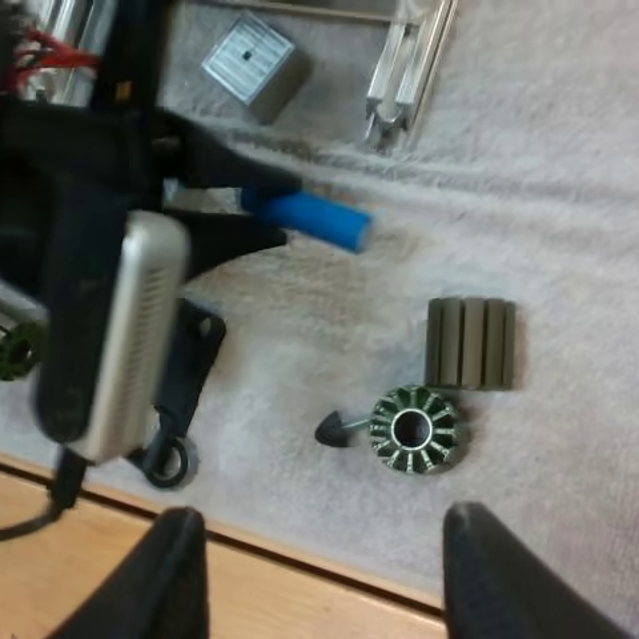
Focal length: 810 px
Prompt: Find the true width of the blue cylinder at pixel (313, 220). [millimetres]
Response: 17 millimetres

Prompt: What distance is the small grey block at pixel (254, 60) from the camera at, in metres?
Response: 0.432 metres

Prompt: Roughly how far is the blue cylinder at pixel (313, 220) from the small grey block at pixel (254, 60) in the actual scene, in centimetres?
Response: 12.2 centimetres

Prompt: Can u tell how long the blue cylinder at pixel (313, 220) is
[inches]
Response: 2.4 inches

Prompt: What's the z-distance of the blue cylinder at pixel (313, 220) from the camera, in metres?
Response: 0.361 metres

